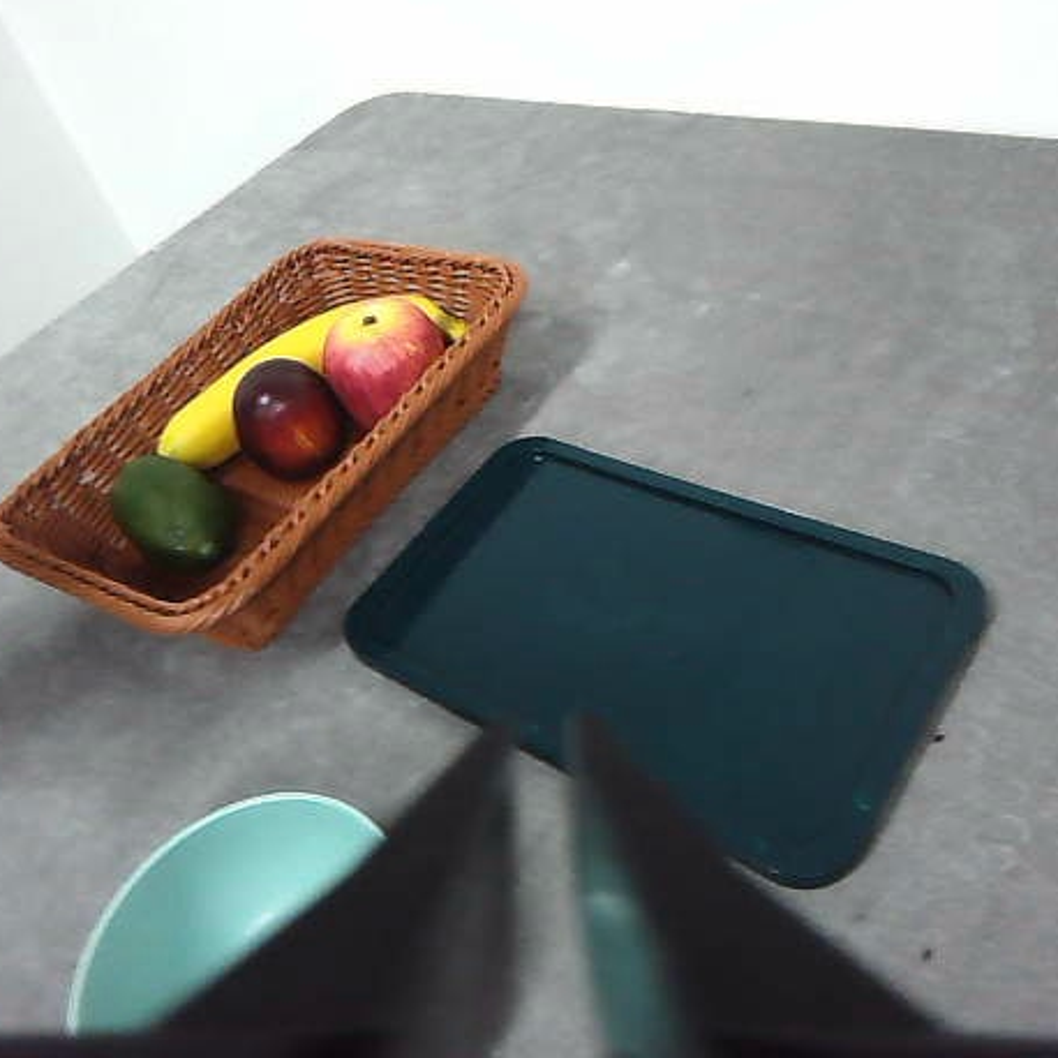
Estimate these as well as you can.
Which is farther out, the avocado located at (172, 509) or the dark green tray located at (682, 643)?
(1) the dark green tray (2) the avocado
2
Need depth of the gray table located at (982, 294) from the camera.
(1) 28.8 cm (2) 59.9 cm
2
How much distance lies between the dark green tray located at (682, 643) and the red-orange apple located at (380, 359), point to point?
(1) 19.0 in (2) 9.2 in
2
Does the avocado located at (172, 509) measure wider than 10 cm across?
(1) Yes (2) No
2
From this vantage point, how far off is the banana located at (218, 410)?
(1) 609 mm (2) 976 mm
1
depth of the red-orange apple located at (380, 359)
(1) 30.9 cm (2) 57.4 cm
2
